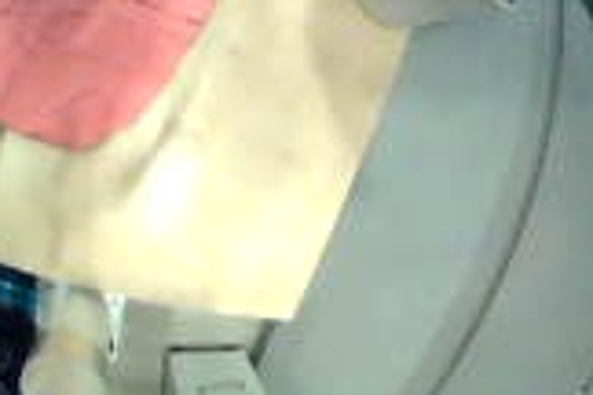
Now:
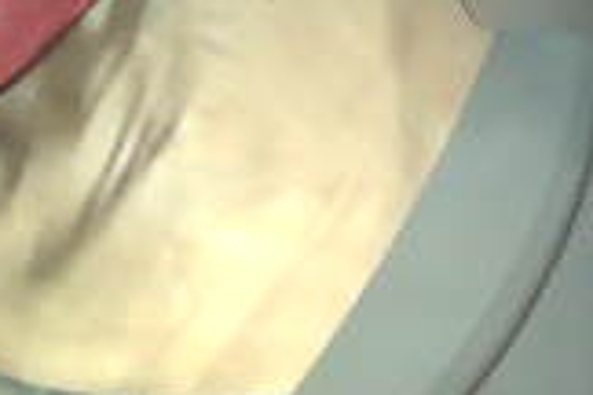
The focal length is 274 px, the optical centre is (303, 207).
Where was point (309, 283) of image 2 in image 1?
[288, 217]
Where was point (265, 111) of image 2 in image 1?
[242, 114]
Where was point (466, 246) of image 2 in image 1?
[449, 209]
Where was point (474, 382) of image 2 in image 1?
[470, 327]
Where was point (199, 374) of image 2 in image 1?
[221, 284]
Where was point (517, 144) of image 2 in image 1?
[483, 114]
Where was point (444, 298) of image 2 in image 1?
[435, 256]
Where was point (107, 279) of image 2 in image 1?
[167, 210]
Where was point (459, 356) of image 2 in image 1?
[454, 305]
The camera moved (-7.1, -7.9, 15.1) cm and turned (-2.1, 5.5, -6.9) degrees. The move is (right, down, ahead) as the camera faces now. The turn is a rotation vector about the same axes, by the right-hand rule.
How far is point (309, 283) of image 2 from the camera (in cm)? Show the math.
In image 1: (288, 217)
Lens distortion: small
Corrected for the turn = (288, 217) rotated by (2.1, -5.5, 6.9) degrees = (261, 204)
Shift in y = 204 − 283 = -79 px
Pixels from centre = 204 − 207 = -3 px
Depth = (focal length × move down − pixels from centre × move ahead) / shift = (274 × (-7.9) − (-3) × 15.1) / (-79) = (-2164.6 − (-45.3)) / (-79) = -2119.3 / (-79) = 26.8 cm
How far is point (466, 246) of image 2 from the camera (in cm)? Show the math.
In image 1: (449, 209)
Lens distortion: too large to triangulate
Estimated depth ≈ 65.5 cm
